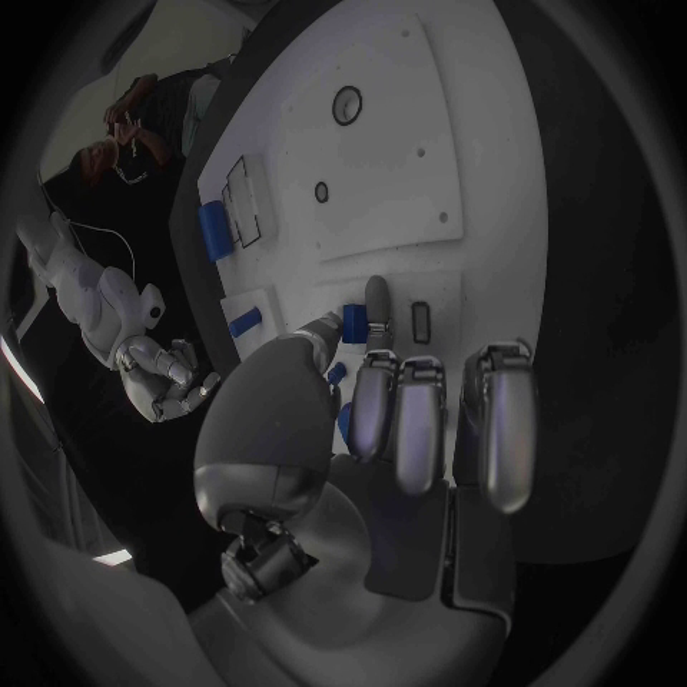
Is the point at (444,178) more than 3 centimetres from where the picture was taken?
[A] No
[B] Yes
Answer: B
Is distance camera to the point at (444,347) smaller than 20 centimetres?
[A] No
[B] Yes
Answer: B
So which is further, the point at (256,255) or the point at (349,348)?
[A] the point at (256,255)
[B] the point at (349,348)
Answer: A
